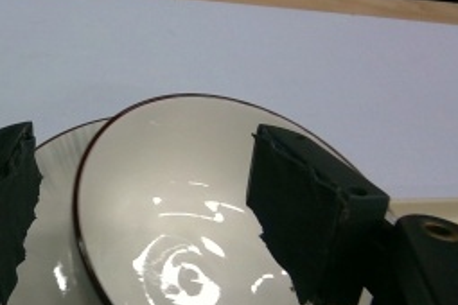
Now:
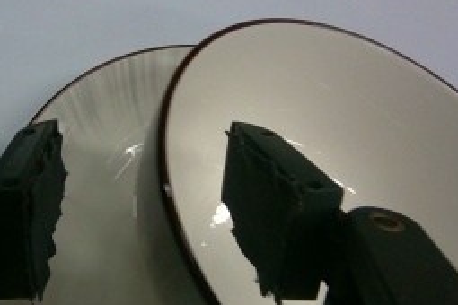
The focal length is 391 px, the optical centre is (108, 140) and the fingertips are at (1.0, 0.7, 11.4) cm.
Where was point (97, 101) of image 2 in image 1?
[49, 167]
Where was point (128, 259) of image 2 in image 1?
[83, 295]
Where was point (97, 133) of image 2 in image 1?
[51, 193]
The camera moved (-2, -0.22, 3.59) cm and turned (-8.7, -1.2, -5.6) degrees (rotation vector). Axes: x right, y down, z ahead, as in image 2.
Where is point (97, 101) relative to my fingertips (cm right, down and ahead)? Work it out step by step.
In image 1: (49, 167)
Lens distortion: small
Corrected for the turn = (49, 167) rotated by (8.7, 1.2, 5.6) degrees = (58, 102)
Parallax in x = 58 − 97 = -39 px
Pixels from centre = 58 − 108 = -50 px
Depth = (focal length × move right − pixels from centre × move ahead) / parallax = (391 × (-2) − (-50) × 3.59) / (-39) = (-782 − (-179.5)) / (-39) = -602.5 / (-39) = 15.4 cm
Right of the camera = (x − centre x) × depth / focal length = (97 − 108) × 15.4 / 391 = -0.4 cm
Down from the camera = (y − centre y) × depth / focal length = (101 − 140) × 15.4 / 391 = -1.5 cm
Offset = (right, down, depth) − fingertips = (-0.4, -1.5, 15.4) − (1.0, 0.7, 11.4) = (-1.4, -2.2, 4.0) cm
If I closed now, would that point be between the fingertips? no
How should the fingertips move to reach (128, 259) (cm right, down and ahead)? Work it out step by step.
In image 1: (83, 295)
Lens distortion: small
Corrected for the turn = (83, 295) rotated by (8.7, 1.2, 5.6) degrees = (81, 227)
Parallax in x = 81 − 128 = -47 px
Pixels from centre = 81 − 108 = -27 px
Depth = (focal length × move right − pixels from centre × move ahead) / parallax = (391 × (-2) − (-27) × 3.59) / (-47) = (-782 − (-96.93)) / (-47) = -685.07 / (-47) = 14.6 cm
Right of the camera = (x − centre x) × depth / focal length = (128 − 108) × 14.6 / 391 = 0.7 cm
Down from the camera = (y − centre y) × depth / focal length = (259 − 140) × 14.6 / 391 = 4.4 cm
Offset = (right, down, depth) − fingertips = (0.7, 4.4, 14.6) − (1.0, 0.7, 11.4) = (-0.3, 3.7, 3.2) cm
If I closed now, would that point be between the fingertips? no
